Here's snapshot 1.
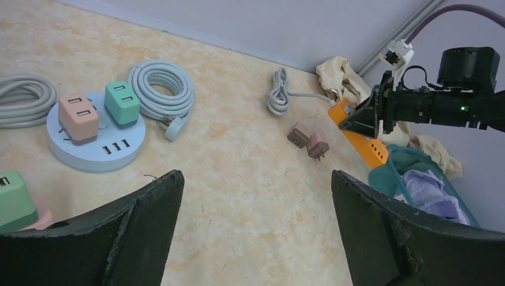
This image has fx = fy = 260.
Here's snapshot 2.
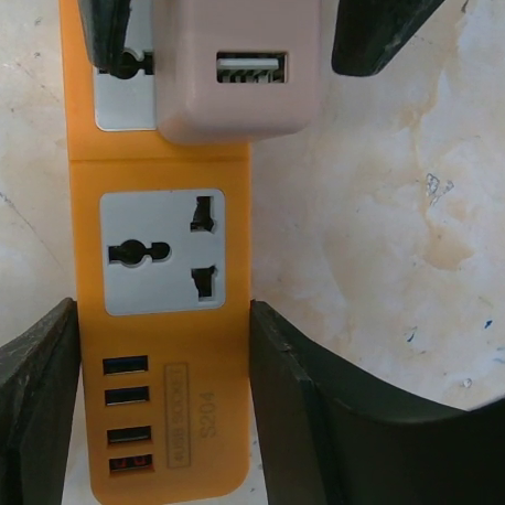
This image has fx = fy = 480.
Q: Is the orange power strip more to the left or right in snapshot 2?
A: left
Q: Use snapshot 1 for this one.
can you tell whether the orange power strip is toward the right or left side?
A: right
